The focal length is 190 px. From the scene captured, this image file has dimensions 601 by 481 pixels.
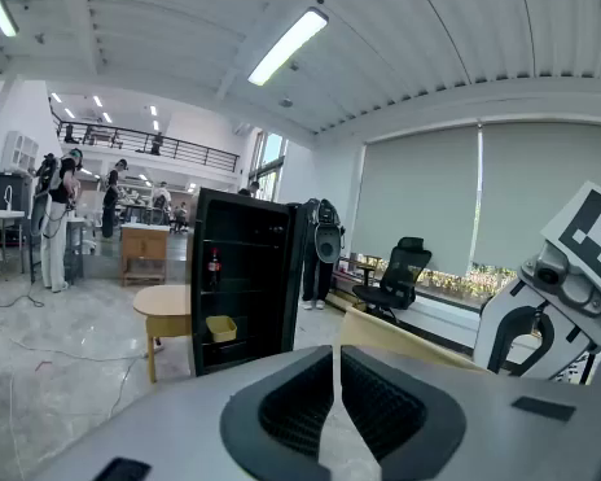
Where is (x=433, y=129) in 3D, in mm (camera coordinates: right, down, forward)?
(1474, -1337, 1776)

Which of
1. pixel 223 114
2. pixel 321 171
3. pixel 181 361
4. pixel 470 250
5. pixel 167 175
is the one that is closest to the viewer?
pixel 181 361

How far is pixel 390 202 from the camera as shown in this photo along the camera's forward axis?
2260 millimetres

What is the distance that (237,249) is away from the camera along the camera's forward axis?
93.8 centimetres

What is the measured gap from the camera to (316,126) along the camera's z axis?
314.5 cm

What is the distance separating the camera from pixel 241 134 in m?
4.230

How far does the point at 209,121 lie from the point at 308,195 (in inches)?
99.32

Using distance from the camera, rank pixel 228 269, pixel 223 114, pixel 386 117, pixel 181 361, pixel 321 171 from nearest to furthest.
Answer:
pixel 228 269 → pixel 181 361 → pixel 386 117 → pixel 223 114 → pixel 321 171

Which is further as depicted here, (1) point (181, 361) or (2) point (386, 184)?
(2) point (386, 184)

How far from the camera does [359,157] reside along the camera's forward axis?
264.5 cm

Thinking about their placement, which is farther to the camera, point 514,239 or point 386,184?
point 386,184

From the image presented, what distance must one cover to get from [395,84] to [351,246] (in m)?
2.168

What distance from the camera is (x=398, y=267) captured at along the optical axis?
1.901 m

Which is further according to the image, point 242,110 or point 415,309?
point 242,110

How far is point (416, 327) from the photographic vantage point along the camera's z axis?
165.0 cm

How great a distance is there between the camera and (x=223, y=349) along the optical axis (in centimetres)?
86.2

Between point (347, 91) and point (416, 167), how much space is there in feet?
4.290

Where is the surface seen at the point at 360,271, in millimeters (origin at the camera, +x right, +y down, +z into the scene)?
(829, 434, 2601)

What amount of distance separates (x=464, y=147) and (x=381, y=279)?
174.7cm

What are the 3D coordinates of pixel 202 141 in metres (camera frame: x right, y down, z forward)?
(-2.150, -2.098, 3.918)

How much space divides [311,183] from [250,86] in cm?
180.6

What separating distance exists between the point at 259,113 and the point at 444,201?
292.5cm

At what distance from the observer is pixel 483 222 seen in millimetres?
1380
